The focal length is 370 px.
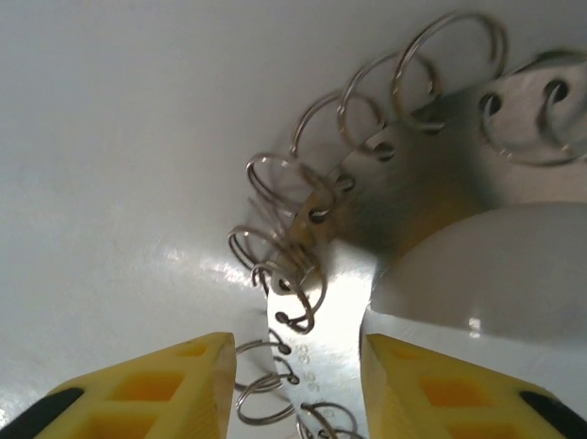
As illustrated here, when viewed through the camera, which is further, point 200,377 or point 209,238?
point 209,238

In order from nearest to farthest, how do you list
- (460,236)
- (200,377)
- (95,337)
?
(200,377), (460,236), (95,337)

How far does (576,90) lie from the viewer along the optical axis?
72 mm

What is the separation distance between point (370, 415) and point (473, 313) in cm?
3.7

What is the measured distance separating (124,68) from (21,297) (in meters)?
0.106

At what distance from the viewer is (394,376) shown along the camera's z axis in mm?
69

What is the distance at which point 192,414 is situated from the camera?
61 mm

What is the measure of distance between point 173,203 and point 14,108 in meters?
0.058

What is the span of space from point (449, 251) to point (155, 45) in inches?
3.52

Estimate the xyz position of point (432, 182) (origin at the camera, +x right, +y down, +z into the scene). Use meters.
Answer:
(0.031, -0.008, 0.083)

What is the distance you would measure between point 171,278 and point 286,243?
44 mm

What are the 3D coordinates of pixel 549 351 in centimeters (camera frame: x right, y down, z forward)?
(6.5, 3.3, 9.3)

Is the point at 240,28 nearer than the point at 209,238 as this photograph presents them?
Yes

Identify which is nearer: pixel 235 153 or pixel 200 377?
pixel 200 377

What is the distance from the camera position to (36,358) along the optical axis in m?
0.158

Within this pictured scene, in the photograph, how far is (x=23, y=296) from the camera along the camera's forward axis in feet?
0.473

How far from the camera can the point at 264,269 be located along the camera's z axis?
0.351 ft

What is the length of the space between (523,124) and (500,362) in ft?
0.203

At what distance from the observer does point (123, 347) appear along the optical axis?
5.45 inches

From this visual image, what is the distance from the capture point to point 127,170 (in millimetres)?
109

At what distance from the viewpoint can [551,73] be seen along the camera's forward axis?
7.1cm

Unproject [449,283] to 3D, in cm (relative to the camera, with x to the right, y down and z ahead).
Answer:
(4.0, 1.6, 9.4)

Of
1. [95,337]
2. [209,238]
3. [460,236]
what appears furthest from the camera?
[95,337]
